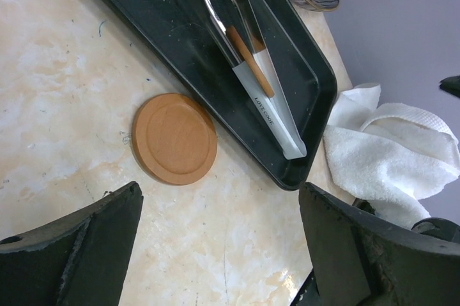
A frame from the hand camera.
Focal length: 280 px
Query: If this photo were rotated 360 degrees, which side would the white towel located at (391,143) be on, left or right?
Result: right
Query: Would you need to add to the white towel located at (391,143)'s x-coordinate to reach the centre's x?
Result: no
